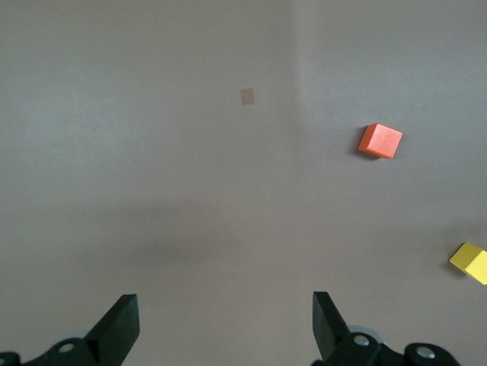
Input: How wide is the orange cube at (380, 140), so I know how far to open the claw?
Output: 2.4in.
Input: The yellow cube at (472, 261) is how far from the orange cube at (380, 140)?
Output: 11.3in.
